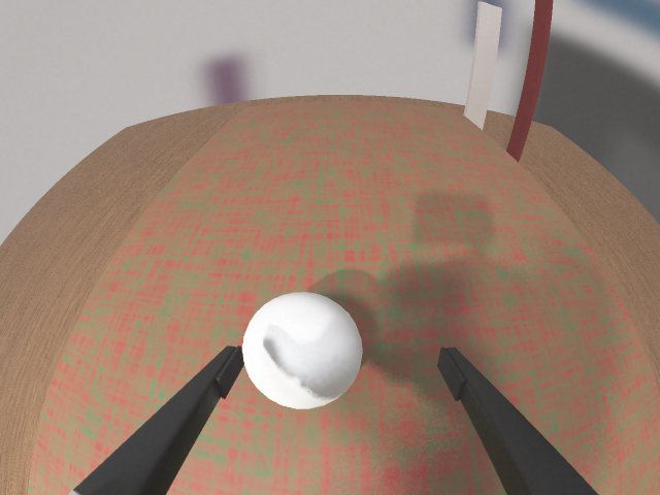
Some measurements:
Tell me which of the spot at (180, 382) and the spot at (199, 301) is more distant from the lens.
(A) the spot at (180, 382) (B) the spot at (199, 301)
(B) the spot at (199, 301)

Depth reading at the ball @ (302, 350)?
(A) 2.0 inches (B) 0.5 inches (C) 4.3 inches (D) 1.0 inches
(C) 4.3 inches

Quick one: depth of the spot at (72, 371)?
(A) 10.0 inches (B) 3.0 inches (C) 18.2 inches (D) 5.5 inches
(D) 5.5 inches

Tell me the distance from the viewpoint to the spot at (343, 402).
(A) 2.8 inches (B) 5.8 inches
(B) 5.8 inches

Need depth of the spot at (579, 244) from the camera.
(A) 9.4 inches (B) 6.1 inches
(A) 9.4 inches

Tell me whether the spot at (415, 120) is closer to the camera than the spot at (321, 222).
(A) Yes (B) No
(B) No

